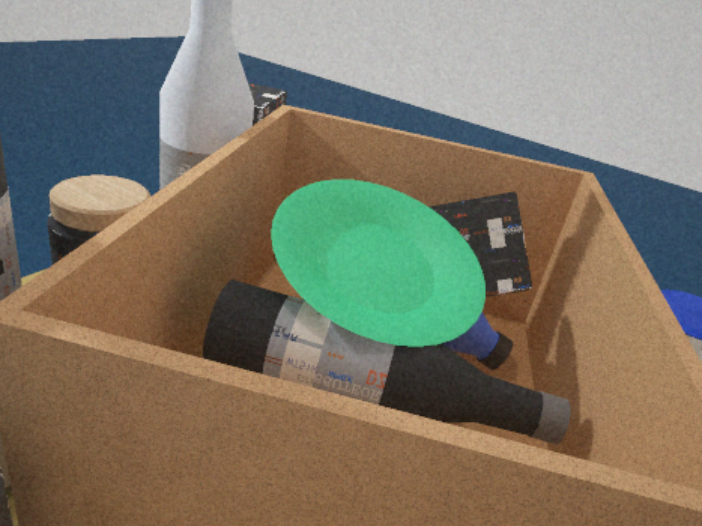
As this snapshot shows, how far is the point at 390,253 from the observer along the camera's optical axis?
0.424m

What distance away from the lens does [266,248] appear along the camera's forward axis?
0.593 m

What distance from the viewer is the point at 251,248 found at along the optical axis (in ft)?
1.758

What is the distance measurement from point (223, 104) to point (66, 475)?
0.301 metres

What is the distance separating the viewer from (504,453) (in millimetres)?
199

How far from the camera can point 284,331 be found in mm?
351

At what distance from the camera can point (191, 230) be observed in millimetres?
379

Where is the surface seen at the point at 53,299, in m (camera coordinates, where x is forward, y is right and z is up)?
(0.242, -0.127, -0.016)

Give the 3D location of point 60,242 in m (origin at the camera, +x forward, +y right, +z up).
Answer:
(0.355, -0.180, 0.012)

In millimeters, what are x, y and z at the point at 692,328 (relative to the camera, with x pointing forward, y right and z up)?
(434, 257, -50)

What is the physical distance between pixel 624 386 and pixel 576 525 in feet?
0.484

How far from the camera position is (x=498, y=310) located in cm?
60.9

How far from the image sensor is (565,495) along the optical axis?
0.651ft

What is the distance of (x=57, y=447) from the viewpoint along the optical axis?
239 mm
